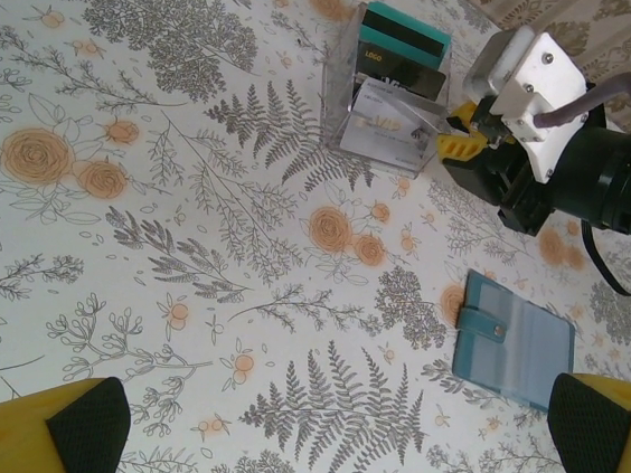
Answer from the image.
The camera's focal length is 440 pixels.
The range from the camera to the surface at column 498, row 395 is 0.403 metres.
The surface at column 85, row 309 and the surface at column 596, row 179 are 0.321 metres apart.
Checking the surface at column 97, row 86 against the surface at column 596, row 179, the one with less depth is the surface at column 596, row 179.
The distance from the camera to the surface at column 85, row 309 is 0.276 metres.
The surface at column 280, row 381 appears at a camera distance of 0.318 metres.
The camera sees the surface at column 209, row 415 at a depth of 0.291 metres.
